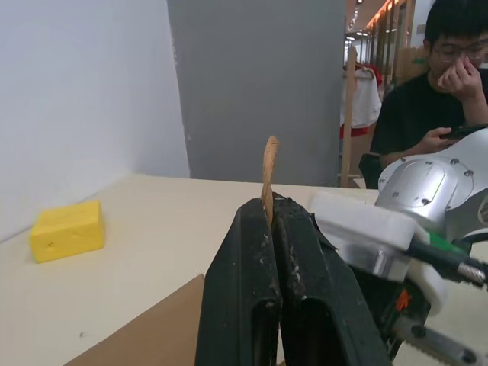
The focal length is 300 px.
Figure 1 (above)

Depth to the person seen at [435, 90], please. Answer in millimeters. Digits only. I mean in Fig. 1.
881
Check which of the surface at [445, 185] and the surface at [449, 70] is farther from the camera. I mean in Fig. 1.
surface at [449, 70]
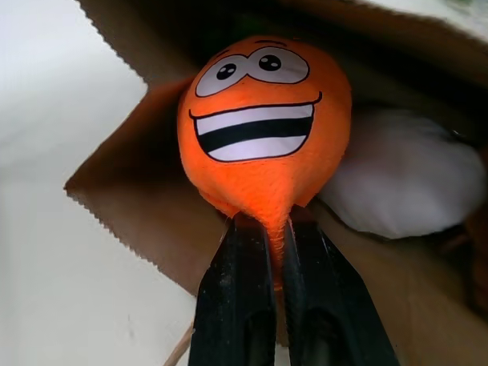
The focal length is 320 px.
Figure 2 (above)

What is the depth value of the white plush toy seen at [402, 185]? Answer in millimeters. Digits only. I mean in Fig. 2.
133
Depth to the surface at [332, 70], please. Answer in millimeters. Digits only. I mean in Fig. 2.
116
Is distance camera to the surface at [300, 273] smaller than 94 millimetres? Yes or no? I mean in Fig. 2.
yes
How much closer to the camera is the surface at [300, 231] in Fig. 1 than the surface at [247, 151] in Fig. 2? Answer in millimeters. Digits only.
24
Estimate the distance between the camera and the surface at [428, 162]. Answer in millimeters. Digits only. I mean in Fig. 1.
219
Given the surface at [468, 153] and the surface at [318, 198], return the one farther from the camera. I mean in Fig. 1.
surface at [468, 153]
